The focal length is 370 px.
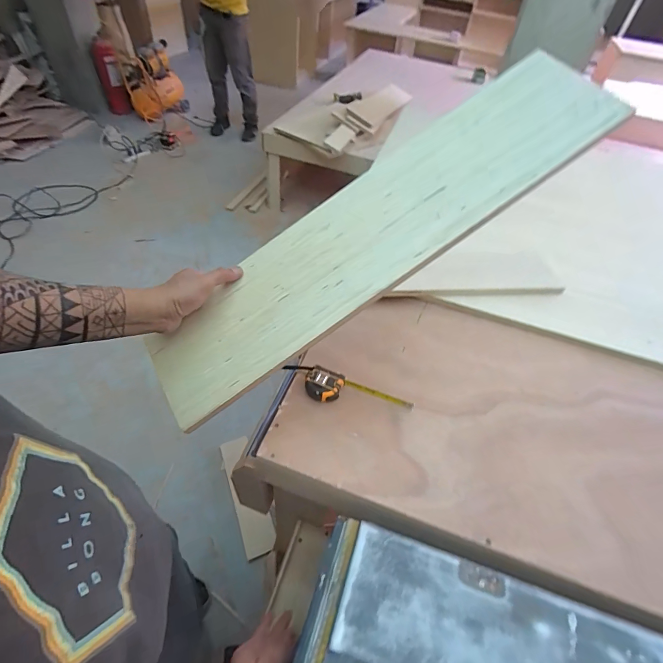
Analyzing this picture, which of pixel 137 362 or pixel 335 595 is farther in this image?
pixel 137 362

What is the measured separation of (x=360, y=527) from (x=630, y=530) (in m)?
0.42

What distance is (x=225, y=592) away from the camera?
113.5 centimetres

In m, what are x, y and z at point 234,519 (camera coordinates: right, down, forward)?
(-0.337, 0.653, 1.291)

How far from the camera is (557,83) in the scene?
0.54 metres

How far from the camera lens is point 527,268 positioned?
92.5 cm

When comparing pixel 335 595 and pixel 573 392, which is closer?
pixel 335 595

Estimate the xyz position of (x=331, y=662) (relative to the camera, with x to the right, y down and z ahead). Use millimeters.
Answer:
(0, 406, 456)

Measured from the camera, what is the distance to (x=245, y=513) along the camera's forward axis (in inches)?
50.32

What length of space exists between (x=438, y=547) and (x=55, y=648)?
474mm

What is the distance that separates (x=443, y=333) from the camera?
80.0 cm

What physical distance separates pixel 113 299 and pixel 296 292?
0.768 feet

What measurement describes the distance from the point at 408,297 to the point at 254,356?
44.0 centimetres

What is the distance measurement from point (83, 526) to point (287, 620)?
500 millimetres

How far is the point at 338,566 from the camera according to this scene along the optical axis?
527 millimetres

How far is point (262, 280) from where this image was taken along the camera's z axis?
55.9cm

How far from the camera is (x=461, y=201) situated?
0.52m

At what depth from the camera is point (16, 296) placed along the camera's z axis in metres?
0.39

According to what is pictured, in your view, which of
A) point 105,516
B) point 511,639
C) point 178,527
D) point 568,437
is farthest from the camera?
point 178,527

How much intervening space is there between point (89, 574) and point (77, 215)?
2.60 meters

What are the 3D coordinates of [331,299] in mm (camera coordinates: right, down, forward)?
(0, -45, 522)

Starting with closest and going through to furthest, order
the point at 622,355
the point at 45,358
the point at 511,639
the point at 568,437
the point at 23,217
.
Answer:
the point at 511,639 < the point at 568,437 < the point at 622,355 < the point at 45,358 < the point at 23,217

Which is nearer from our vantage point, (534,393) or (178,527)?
(534,393)
